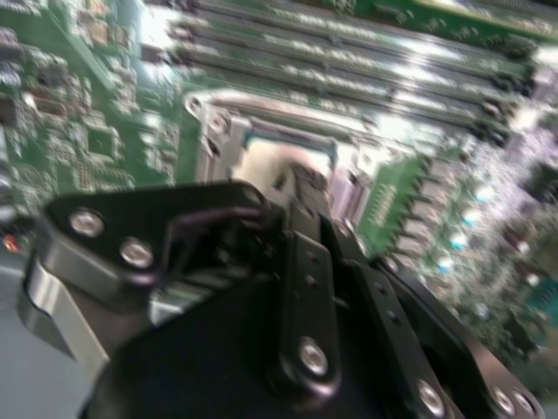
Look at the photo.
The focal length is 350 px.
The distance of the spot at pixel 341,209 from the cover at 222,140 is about 6.5 cm.
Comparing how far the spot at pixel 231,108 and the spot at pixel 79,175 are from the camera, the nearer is the spot at pixel 231,108.
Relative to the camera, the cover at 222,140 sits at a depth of 15.9 cm.
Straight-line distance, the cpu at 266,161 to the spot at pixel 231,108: 2.8 cm.
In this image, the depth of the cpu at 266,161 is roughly 16.1 cm.
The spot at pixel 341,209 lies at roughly 17.0 cm from the camera.
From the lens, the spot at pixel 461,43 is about 13.4 cm away.
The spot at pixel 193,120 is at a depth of 16.2 cm.
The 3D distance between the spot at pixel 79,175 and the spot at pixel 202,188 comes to 11.5 cm.
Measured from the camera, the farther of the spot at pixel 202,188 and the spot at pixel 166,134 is the spot at pixel 166,134.
